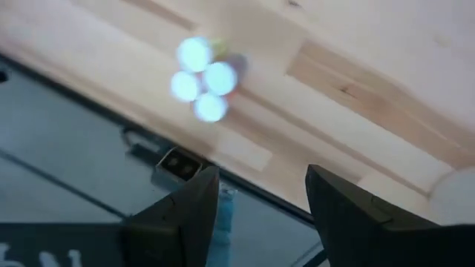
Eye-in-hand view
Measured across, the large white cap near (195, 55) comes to three centimetres.
